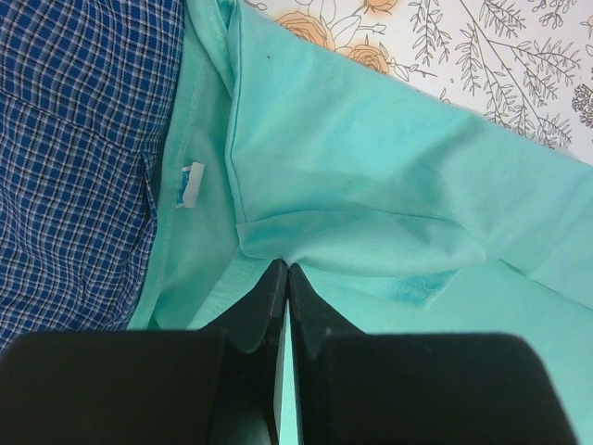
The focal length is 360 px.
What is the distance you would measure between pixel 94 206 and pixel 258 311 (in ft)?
0.437

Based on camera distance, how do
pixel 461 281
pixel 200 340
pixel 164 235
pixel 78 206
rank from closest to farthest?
pixel 200 340
pixel 78 206
pixel 164 235
pixel 461 281

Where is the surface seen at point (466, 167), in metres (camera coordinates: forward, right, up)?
(0.215, 0.105, 0.035)

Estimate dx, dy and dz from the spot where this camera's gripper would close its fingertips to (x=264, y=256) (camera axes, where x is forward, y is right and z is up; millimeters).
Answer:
(58, -13, 1)

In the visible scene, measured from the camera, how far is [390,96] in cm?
20.7

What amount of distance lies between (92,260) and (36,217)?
3.3 cm

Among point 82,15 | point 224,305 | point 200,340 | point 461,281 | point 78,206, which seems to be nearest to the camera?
point 200,340

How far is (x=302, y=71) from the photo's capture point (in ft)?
0.625

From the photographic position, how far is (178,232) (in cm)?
20.5

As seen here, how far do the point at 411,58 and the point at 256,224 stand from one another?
134 mm

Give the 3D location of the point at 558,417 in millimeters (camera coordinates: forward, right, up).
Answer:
(29, 21, -15)

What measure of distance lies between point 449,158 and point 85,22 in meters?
0.197

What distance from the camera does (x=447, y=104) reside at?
22.1cm

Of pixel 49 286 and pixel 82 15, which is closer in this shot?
pixel 82 15

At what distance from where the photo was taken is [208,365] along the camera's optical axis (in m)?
0.031

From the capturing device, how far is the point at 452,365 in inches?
1.22

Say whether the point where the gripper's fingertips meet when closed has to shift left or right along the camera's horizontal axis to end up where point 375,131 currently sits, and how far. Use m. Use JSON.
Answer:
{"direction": "right", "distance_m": 0.051}

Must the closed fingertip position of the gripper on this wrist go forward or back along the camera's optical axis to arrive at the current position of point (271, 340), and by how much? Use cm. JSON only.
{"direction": "back", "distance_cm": 7.6}

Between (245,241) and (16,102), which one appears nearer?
(16,102)

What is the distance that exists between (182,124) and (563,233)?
0.253 m

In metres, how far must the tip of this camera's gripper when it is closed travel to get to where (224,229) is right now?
0.074

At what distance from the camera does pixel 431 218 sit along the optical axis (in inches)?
8.54

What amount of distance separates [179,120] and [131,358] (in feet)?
0.558

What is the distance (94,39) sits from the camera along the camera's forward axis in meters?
0.157

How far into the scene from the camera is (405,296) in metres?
0.233

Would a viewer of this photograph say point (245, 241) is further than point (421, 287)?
No

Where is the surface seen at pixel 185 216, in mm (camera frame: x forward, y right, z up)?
(204, -58, 5)
